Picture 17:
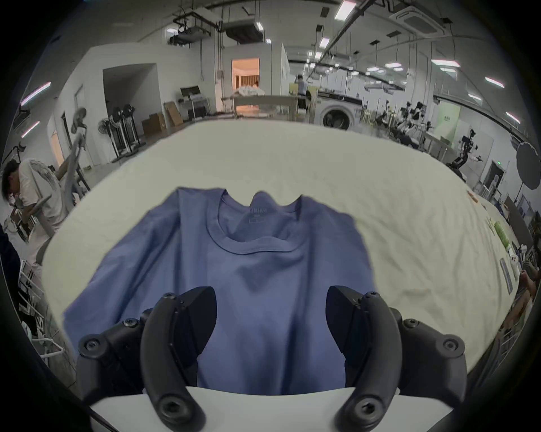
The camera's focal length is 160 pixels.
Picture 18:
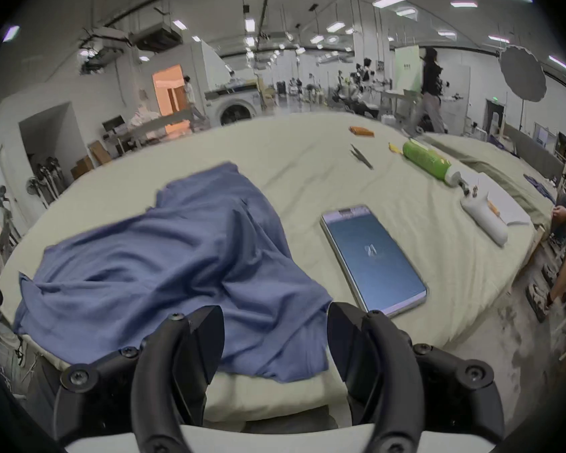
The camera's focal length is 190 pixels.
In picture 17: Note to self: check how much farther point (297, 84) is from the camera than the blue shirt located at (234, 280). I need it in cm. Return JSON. {"answer_cm": 484.6}
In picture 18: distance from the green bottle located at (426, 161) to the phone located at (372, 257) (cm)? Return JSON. {"answer_cm": 33.6}
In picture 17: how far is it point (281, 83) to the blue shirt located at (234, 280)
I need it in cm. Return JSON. {"answer_cm": 712.4}
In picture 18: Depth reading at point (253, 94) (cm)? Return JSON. {"answer_cm": 169.0}
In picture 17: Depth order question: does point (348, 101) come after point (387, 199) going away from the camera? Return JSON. {"answer": true}
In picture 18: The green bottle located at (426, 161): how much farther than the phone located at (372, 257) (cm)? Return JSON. {"answer_cm": 15.5}
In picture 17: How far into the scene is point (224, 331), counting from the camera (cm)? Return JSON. {"answer_cm": 12.2}
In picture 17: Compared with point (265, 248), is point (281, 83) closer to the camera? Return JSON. {"answer": false}
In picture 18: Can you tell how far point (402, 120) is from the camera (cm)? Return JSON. {"answer_cm": 387.7}
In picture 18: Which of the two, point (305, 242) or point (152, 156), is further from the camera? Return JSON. {"answer": "point (152, 156)"}
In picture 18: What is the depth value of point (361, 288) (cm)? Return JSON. {"answer_cm": 16.4}
